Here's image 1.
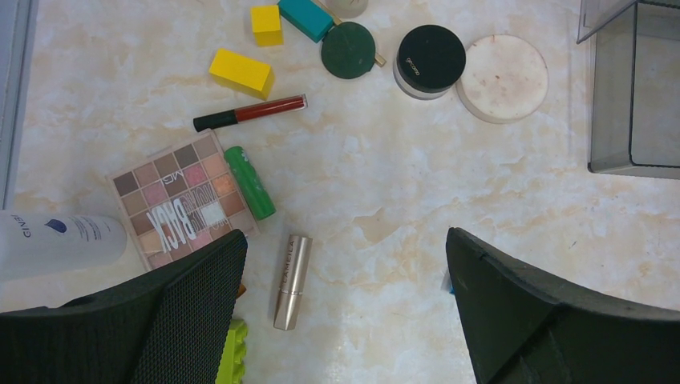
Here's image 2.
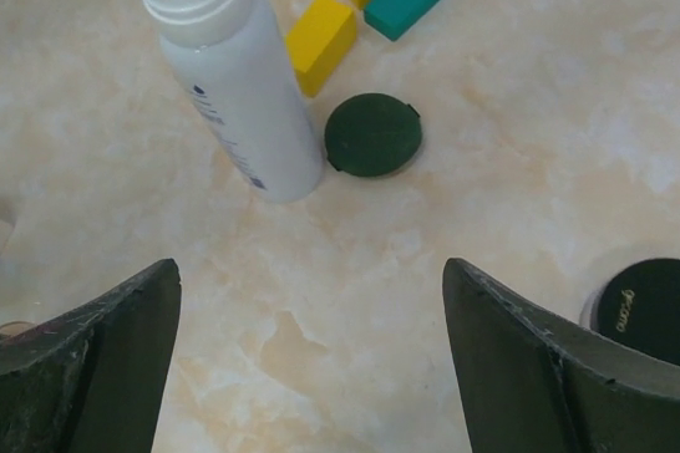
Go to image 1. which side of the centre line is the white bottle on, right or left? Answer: left
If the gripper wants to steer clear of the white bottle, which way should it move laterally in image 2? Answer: right
